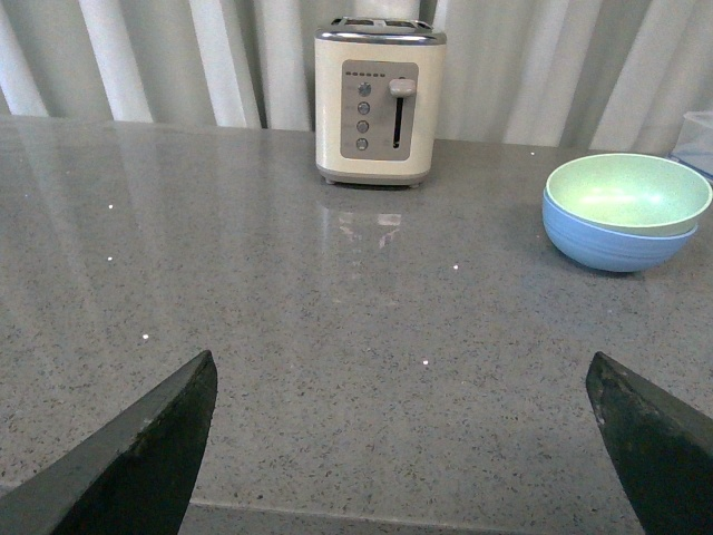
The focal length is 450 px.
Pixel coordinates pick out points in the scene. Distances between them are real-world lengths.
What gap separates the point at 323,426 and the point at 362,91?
1.240 feet

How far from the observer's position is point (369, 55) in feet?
1.571

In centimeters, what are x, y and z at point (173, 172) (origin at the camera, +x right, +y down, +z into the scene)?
(-25.3, -14.1, 61.4)

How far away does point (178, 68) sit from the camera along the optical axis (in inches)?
30.80

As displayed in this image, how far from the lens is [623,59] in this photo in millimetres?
693

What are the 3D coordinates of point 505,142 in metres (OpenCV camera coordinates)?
(0.266, -0.235, 0.788)

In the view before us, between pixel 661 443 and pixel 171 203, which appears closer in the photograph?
pixel 661 443

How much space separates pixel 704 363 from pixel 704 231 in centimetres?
25.9

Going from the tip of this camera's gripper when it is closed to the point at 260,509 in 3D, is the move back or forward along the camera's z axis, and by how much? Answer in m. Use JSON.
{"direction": "forward", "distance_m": 0.119}

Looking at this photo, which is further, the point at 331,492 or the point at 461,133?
the point at 461,133

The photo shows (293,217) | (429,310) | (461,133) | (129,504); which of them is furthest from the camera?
(461,133)

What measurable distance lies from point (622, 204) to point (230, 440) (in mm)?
435

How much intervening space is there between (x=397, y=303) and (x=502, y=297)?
94mm

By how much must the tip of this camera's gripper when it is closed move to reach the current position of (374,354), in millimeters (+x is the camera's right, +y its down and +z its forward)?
(5, 36, 215)

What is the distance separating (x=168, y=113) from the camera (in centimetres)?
82.6

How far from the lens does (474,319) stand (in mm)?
354

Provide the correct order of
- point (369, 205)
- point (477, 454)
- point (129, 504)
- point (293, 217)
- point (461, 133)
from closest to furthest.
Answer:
point (129, 504)
point (477, 454)
point (293, 217)
point (369, 205)
point (461, 133)

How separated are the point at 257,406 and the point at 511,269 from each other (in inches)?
10.59

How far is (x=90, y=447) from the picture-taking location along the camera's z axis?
6.9cm

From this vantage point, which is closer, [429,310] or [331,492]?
[331,492]

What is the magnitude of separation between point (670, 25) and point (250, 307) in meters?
0.729

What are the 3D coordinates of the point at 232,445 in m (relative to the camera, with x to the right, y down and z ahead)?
(-0.070, 0.097, 0.250)

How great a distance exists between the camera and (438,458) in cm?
24.7

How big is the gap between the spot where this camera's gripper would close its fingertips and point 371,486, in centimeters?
15.8

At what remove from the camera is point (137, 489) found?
7.0 cm

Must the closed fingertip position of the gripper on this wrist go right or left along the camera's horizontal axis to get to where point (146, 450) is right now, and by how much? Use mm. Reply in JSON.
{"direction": "left", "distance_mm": 43}

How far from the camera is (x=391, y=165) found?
542 millimetres
